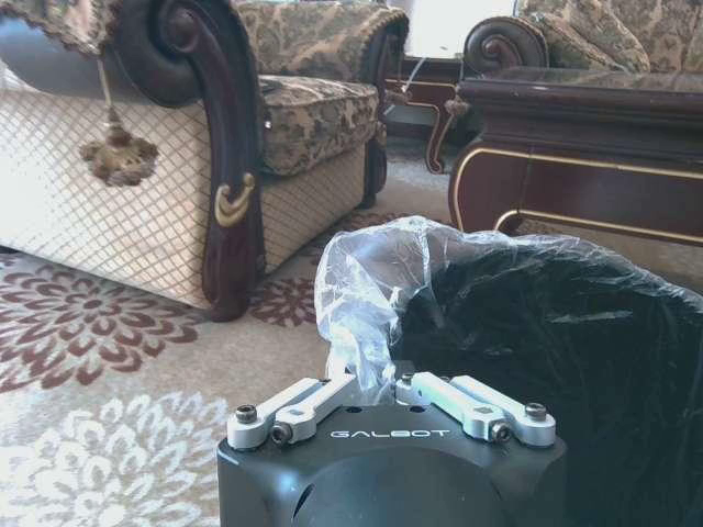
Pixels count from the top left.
Prompt: Say the depth of the armchair at (221,143). Report lengths in cm.
Response: 77.4

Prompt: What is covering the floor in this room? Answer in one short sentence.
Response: The floor is covered by a beige carpet with a flower pattern in dark red and white.

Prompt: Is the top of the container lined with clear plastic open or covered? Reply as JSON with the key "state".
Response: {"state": "open"}

Prompt: I wonder if the spot at pixel (64,244) is further away from the camera than the spot at pixel (438,76).
Response: No

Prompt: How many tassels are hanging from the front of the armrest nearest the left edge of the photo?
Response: One tassel

